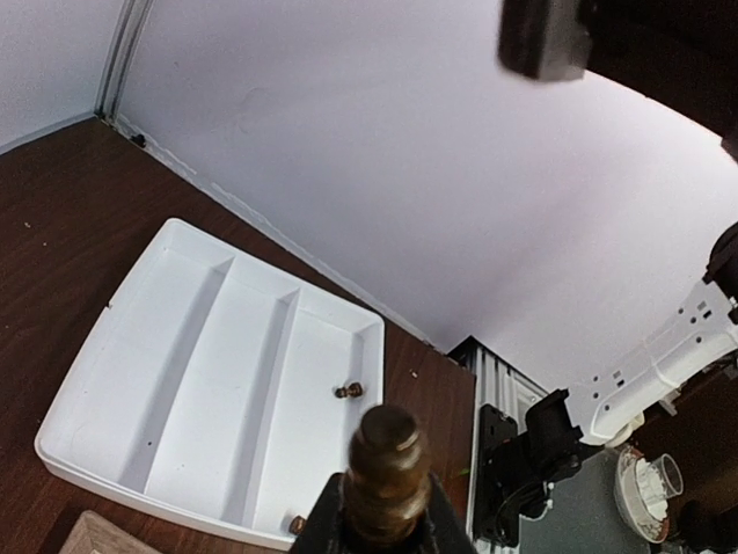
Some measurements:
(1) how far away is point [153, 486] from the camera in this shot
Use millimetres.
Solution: 233 mm.
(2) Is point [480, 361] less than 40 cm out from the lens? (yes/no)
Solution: No.
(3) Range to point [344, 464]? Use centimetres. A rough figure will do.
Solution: 34 cm.
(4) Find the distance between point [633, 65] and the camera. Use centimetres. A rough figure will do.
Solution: 8 cm.
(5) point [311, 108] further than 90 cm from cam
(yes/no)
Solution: No.
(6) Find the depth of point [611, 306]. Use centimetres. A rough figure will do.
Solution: 53 cm.
